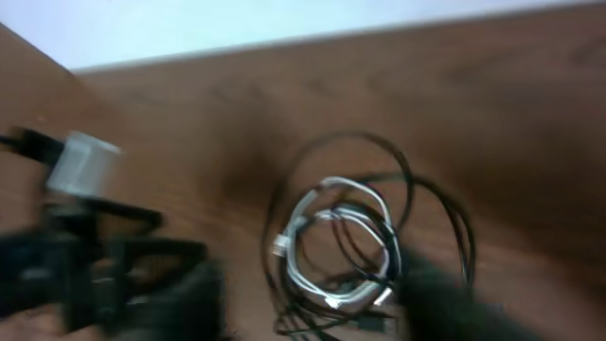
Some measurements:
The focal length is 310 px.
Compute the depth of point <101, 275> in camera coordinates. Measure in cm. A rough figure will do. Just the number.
20

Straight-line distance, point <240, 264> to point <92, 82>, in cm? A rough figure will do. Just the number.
63

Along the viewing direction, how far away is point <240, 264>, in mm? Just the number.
395

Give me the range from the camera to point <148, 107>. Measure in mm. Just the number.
610

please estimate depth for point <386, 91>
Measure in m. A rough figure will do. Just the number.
0.43

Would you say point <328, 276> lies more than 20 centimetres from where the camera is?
Yes

